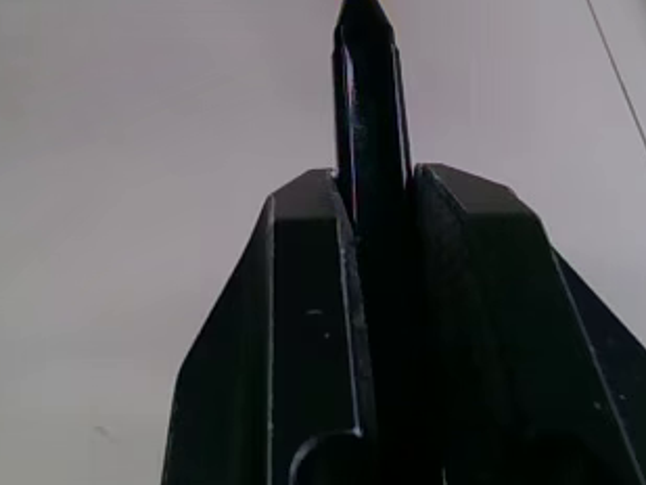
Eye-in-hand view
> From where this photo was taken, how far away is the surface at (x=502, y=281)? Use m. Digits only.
0.070
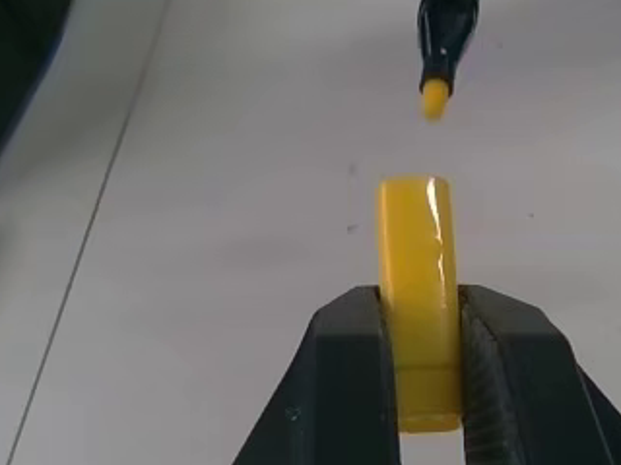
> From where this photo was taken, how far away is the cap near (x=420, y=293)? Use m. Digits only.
0.095
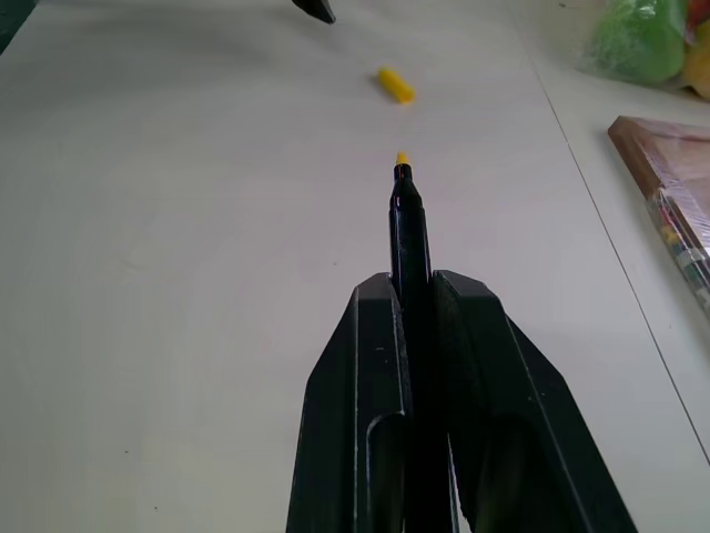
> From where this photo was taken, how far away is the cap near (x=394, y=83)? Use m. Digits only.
0.355
